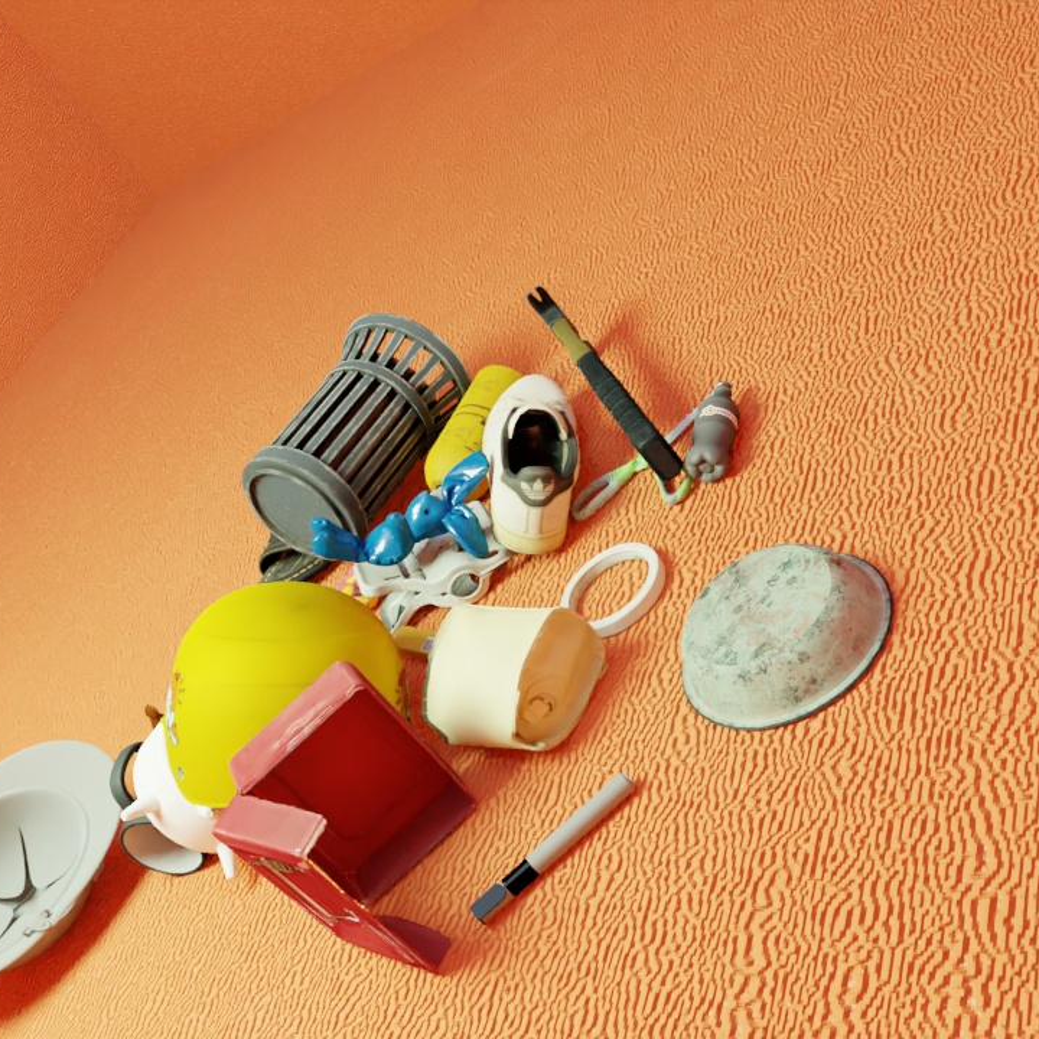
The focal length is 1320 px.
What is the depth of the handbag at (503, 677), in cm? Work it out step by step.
Opposite edges: (427, 668), (603, 668)
True size across the line of sight ≈ 13.7 cm
Size in pixels = 603 - 427 = 176 px
Depth = focal length × true size / size in pixels = 1320 × 13.7 / 176 = 102.8 cm
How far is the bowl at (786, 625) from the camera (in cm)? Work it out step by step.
Opposite edges: (682, 631), (889, 630)
True size across the line of sight ≈ 14.2 cm
Size in pixels = √((889 - 682)² + (631 - 630)²) = 207 px
Depth = focal length × true size / size in pixels = 1320 × 14.2 / 207 = 90.6 cm
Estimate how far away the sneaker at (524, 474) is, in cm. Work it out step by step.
Opposite edges: (521, 377), (543, 554)
True size across the line of sight ≈ 16.5 cm
Size in pixels = √((543 - 521)² + (554 - 377)²) = 178 px
Depth = focal length × true size / size in pixels = 1320 × 16.5 / 178 = 122.4 cm
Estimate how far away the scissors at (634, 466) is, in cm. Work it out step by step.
Opposite edges: (572, 513), (694, 424)
True size across the line of sight ≈ 13.5 cm
Size in pixels = √((694 - 572)² + (513 - 424)²) = 151 px
Depth = focal length × true size / size in pixels = 1320 × 13.5 / 151 = 118.0 cm
